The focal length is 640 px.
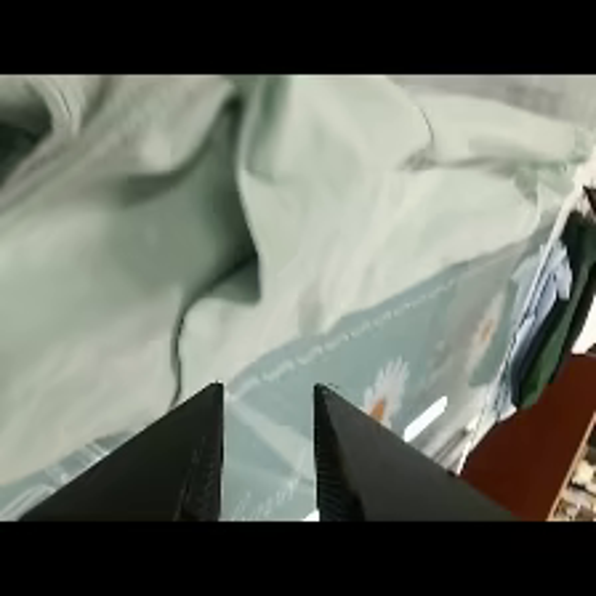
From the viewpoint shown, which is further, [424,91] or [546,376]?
[546,376]

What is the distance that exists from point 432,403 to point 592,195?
0.468 meters

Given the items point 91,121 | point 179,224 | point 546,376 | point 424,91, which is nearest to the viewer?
point 91,121

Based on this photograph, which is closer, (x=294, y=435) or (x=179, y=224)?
(x=179, y=224)

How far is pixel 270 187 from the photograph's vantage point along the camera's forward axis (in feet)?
0.970

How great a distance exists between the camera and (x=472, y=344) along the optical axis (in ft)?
2.449

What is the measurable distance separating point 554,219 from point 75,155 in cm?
76.2

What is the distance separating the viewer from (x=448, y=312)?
24.32 inches

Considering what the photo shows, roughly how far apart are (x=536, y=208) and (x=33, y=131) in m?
0.666

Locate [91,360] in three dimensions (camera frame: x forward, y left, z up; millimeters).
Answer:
(243, 71, -20)

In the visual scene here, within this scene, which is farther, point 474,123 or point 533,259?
point 533,259

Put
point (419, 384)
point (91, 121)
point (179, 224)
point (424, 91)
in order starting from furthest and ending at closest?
point (419, 384), point (424, 91), point (179, 224), point (91, 121)

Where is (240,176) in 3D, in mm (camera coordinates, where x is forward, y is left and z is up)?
(275, 16, 56)

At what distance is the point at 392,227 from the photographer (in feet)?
1.410

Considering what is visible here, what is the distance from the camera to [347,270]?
397 millimetres

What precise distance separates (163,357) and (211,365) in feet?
0.127

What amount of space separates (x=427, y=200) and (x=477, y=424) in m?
0.575

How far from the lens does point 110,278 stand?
235mm

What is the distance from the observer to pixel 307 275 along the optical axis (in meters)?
0.358

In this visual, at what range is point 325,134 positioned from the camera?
317mm

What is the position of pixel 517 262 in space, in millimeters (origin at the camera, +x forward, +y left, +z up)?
(768, -288, 55)

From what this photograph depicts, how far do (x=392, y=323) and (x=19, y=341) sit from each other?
341 millimetres

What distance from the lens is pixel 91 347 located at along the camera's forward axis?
0.240 metres
